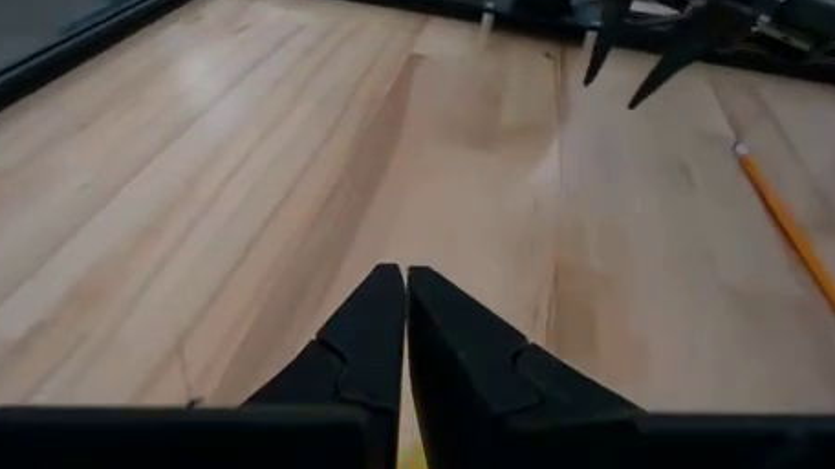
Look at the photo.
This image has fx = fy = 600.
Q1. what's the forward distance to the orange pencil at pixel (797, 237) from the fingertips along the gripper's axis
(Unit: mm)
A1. 239 millimeters.

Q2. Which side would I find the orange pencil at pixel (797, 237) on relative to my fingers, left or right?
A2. Right.

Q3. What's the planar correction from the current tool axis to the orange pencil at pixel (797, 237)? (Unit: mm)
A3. Right by 261 millimeters, down by 93 millimeters.

